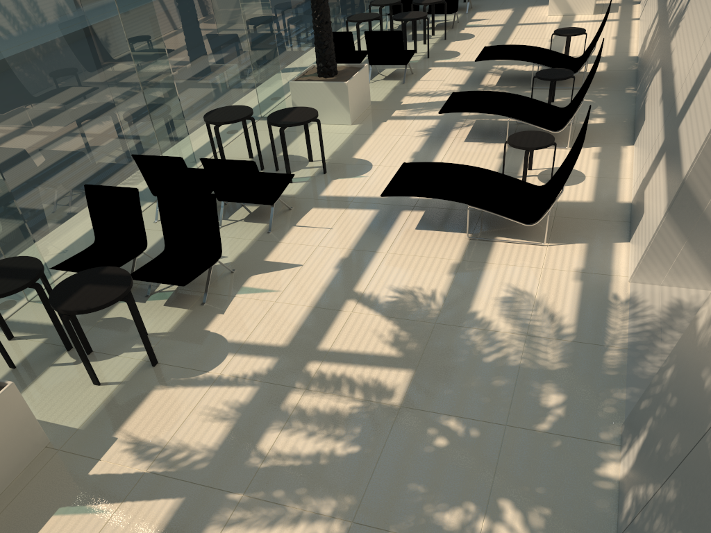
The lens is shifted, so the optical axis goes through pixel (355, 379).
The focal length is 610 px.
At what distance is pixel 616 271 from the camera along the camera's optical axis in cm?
594

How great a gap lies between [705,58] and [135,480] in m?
6.34

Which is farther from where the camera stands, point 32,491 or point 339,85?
point 339,85

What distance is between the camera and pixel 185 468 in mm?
4494

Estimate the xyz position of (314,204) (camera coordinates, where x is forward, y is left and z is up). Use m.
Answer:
(7.67, 0.52, 2.21)

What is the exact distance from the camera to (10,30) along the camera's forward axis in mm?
5805

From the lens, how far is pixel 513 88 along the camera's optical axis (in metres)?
10.4

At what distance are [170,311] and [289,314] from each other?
125 centimetres

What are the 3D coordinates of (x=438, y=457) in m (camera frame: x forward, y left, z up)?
(4.36, -0.60, -0.56)

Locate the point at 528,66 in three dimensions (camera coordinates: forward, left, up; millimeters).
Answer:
(11273, -3226, 5828)

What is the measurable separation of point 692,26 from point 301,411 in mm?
6356

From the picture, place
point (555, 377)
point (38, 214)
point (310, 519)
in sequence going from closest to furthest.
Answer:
point (310, 519) → point (555, 377) → point (38, 214)

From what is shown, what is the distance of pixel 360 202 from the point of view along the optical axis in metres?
7.58

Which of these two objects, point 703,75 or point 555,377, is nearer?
point 555,377

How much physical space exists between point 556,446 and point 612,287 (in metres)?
2.19

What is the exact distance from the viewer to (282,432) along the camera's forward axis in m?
4.69

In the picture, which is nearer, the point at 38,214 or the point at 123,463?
the point at 123,463

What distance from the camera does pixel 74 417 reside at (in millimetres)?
5031

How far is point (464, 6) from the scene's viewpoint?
1566cm

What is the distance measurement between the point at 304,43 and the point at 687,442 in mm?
10958

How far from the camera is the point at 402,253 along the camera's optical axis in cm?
656

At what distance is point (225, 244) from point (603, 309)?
13.8ft

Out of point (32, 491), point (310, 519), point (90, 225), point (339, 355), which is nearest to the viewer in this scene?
point (310, 519)
